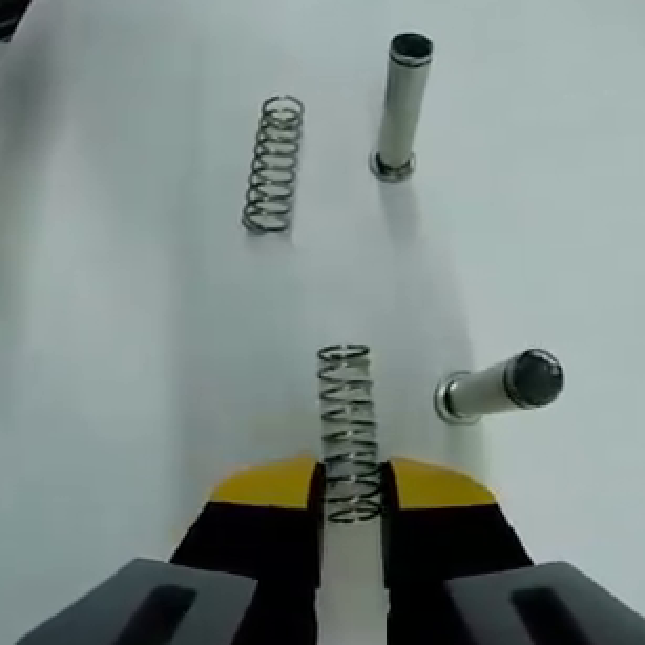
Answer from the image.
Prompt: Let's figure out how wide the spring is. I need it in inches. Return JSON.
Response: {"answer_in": 0.6}

